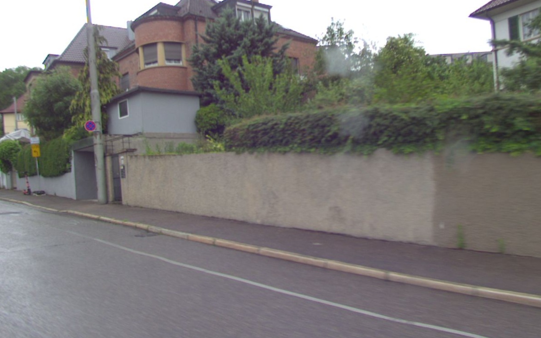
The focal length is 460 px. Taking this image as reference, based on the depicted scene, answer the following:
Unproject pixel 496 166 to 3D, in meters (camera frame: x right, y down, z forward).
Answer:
(3.91, -0.05, 8.11)

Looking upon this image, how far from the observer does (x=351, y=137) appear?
9790 millimetres

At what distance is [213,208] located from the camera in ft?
42.4

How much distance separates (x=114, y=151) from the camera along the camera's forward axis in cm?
1894

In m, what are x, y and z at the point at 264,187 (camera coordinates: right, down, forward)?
(-0.16, 0.43, 11.39)

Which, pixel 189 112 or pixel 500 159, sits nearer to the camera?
pixel 500 159

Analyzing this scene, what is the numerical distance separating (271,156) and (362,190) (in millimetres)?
2609

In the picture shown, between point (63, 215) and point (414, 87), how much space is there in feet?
42.9

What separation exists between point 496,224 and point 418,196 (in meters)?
1.41

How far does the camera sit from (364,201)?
31.2 ft

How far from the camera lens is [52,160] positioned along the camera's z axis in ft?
73.9

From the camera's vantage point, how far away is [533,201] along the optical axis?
7.80 meters

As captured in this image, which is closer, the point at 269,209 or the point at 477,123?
the point at 477,123

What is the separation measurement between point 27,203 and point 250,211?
1460 centimetres

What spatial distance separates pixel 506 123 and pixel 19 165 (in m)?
26.8

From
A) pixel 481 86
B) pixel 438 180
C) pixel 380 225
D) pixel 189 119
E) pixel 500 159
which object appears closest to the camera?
pixel 500 159

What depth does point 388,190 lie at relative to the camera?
9.19 meters

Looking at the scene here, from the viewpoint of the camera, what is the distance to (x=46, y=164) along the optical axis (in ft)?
76.2

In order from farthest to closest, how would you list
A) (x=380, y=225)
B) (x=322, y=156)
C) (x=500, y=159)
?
(x=322, y=156)
(x=380, y=225)
(x=500, y=159)

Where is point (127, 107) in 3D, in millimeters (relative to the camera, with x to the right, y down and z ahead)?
(-6965, -2923, 22205)

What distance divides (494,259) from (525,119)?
2.34 m

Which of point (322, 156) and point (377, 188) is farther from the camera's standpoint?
point (322, 156)

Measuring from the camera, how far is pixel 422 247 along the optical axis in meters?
8.69
